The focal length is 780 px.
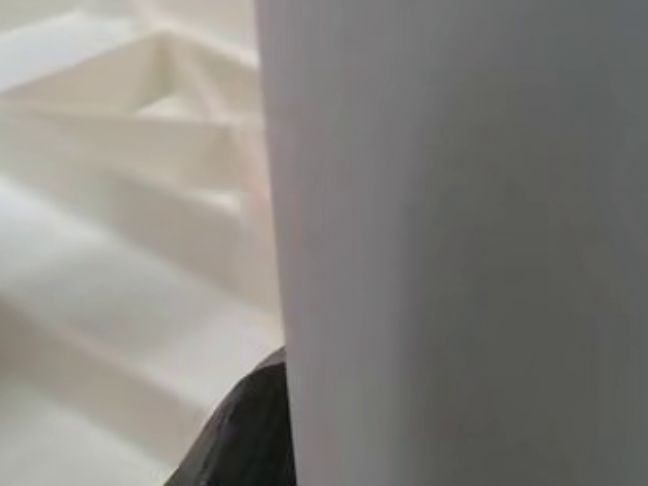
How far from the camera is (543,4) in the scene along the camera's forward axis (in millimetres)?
43

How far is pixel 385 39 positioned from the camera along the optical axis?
0.049 meters

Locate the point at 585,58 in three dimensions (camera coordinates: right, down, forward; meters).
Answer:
(0.015, -0.010, 0.043)

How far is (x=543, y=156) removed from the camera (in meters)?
0.046

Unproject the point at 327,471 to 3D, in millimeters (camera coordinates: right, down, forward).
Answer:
(0, 16, 55)

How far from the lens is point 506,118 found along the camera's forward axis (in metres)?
0.046

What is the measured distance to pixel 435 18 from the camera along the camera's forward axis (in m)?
0.046

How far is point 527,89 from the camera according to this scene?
0.045 meters

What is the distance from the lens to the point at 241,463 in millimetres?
63

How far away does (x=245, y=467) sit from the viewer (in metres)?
0.063

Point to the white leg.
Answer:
(618, 244)
